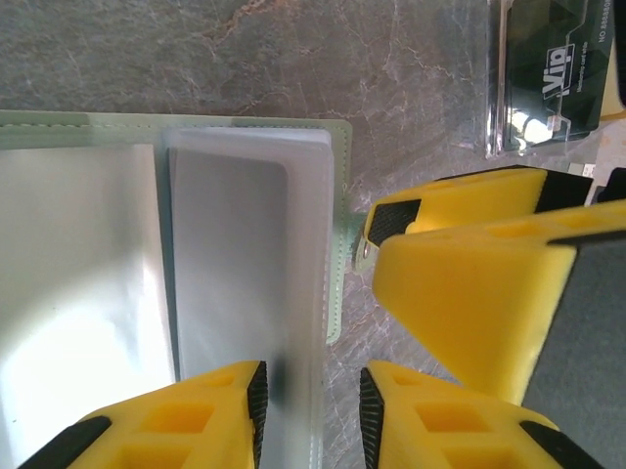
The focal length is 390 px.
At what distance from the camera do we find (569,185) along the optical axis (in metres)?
0.131

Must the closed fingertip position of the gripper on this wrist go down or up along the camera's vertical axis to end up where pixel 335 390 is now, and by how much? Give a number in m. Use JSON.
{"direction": "down", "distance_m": 0.052}

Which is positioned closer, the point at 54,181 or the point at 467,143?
the point at 54,181

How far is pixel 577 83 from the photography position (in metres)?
0.239

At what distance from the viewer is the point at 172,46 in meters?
0.111

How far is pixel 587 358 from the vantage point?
0.223 feet

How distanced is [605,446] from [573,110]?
0.242 m

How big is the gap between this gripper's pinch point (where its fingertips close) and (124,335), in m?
0.060

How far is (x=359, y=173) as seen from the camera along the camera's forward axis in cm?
18.3

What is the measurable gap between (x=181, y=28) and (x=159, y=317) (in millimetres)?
88

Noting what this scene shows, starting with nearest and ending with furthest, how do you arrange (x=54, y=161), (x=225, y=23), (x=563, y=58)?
(x=54, y=161), (x=225, y=23), (x=563, y=58)

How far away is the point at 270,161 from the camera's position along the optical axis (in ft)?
0.259

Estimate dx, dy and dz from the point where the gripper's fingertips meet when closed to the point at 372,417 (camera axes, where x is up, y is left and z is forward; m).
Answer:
(-0.004, -0.013, -0.011)

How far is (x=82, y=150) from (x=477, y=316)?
10.4 centimetres

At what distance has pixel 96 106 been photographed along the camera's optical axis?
0.101 metres

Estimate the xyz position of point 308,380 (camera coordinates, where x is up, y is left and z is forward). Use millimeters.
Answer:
(-33, 0, 87)

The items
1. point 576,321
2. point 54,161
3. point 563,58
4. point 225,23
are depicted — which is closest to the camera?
point 576,321

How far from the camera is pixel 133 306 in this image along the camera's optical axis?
4.57 inches

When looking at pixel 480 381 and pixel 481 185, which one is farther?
pixel 481 185

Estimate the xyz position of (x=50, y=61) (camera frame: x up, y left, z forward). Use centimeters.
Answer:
(4.2, 6.3, 9.2)

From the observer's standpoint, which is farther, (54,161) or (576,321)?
(54,161)

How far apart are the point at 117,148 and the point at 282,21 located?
0.072m

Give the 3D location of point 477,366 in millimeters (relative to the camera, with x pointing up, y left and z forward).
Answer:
(-26, -33, 75)

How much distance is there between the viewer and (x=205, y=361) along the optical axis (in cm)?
11.5

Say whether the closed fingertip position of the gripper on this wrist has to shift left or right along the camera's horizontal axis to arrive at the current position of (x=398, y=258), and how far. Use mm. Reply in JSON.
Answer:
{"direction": "right", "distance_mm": 19}

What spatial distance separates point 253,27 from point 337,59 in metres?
0.042

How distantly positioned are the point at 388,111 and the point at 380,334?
0.129 meters
